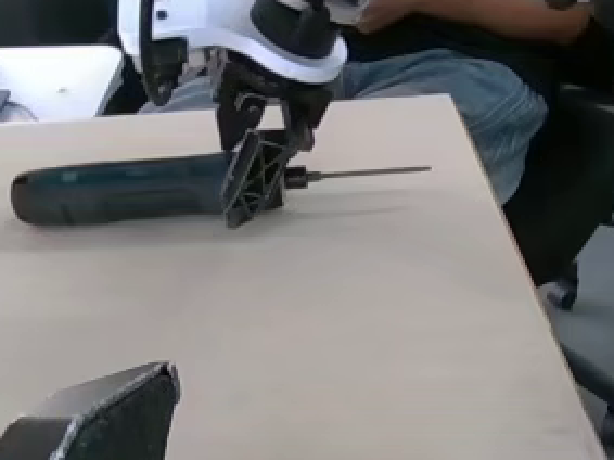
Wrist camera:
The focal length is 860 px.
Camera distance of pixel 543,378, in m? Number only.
0.424

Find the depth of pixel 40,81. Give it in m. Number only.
1.123

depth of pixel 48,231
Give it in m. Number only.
0.576

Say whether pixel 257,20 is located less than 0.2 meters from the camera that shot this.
no

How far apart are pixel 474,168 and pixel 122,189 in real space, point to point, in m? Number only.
0.235

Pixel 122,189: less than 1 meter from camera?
yes

